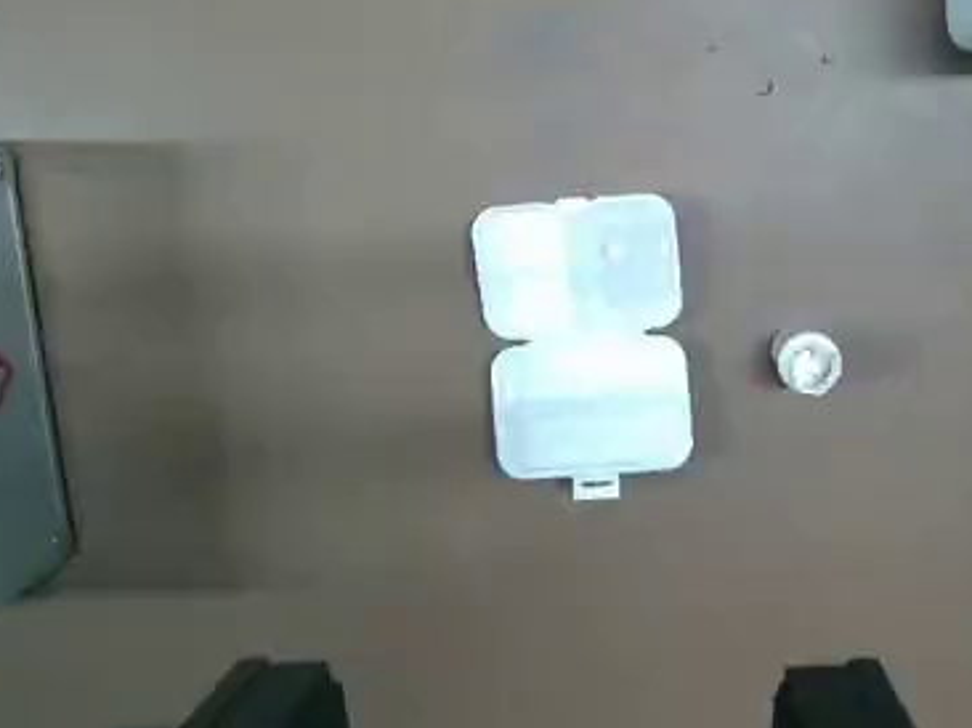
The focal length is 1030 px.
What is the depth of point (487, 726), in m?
0.640
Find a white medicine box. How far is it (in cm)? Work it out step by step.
Pixel: (580, 277)
Endpoints: (571, 199), (596, 498)
Apparent size = sqrt((596 - 571)^2 + (498 - 199)^2) = 300 px
Real size: about 16.4 cm
Depth = focal length * real size / apparent size = 1030 * 16.4 / 300 = 56.3 cm
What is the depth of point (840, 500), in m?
0.606
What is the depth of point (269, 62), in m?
0.563
